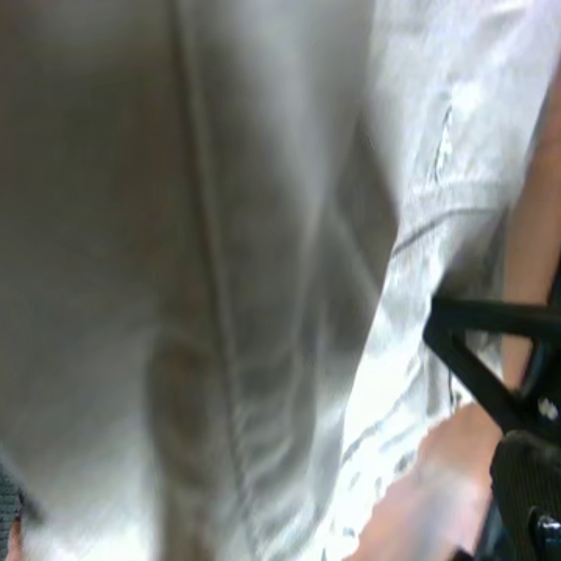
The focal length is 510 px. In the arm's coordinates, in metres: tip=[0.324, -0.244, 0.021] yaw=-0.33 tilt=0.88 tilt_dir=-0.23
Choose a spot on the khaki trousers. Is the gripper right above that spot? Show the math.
Khaki trousers: pixel (145, 234)
Spot straight below the gripper: (134, 390)
Offset right in the image ≈ 0.004 m
Offset up in the image ≈ 0.036 m
Image right, in the arm's axes = (cos(yaw), sin(yaw)) = (cos(-0.33), sin(-0.33)) = (0.946, -0.324)
Image up, in the arm's axes = (-sin(yaw), cos(yaw)) = (0.324, 0.946)
Move = offset right * image right + offset up * image up = 0.004 * (0.946, -0.324) + 0.036 * (0.324, 0.946) = (0.015, 0.033) m
New position = tip + move = (0.324, -0.244) + (0.015, 0.033) = (0.339, -0.211) m
Distance to move = sqrt(0.015^2 + 0.033^2) = 0.036 m
Lined up (within 0.02 m)? 0.036 >= 0.02, so no
